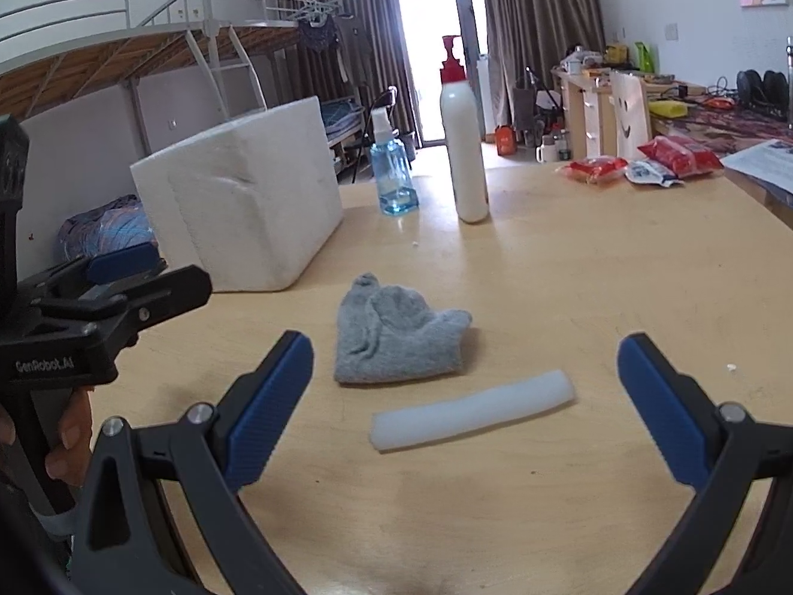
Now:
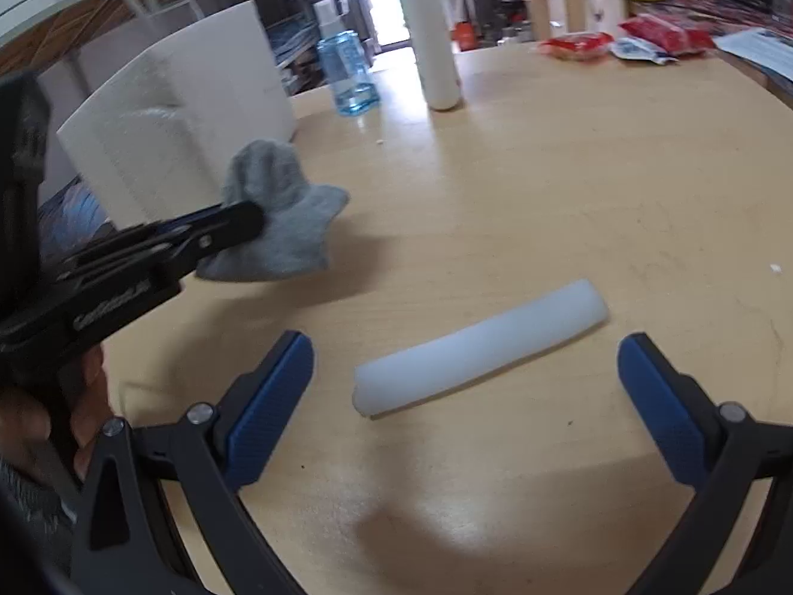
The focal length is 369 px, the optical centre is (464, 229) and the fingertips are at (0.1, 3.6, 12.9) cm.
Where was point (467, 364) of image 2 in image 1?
[462, 421]
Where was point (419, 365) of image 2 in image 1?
[424, 418]
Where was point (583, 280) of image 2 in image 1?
[559, 370]
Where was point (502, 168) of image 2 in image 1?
[514, 278]
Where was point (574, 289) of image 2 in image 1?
[551, 376]
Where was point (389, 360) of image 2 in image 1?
[401, 413]
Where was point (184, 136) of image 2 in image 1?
[252, 208]
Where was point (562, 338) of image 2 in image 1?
[537, 410]
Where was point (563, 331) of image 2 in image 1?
[539, 405]
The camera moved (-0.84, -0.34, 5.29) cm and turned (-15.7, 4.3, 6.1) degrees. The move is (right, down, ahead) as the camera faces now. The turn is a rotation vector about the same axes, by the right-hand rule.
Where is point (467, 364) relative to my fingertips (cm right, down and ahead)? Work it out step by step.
In image 1: (462, 421)
Lens distortion: too large to triangulate
Depth by eye: about 13.5 cm
Right of the camera: about 0.1 cm
Down from the camera: about 5.2 cm
From the fingertips = (right, down, depth) - fingertips = (0.1, 5.2, 13.5) - (0.1, 3.6, 12.9) = (0.0, 1.6, 0.6) cm
Is that point where the fingertips would close? maybe
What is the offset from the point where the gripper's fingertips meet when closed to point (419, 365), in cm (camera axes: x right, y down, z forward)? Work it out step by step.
In image 1: (424, 418)
Lens distortion: too large to triangulate
Depth by eye: about 13.9 cm
Right of the camera: about -1.8 cm
Down from the camera: about 5.4 cm
From the fingertips = (right, down, depth) - fingertips = (-1.8, 5.4, 13.9) - (0.1, 3.6, 12.9) = (-1.9, 1.8, 1.0) cm
Is that point where the fingertips would close? no
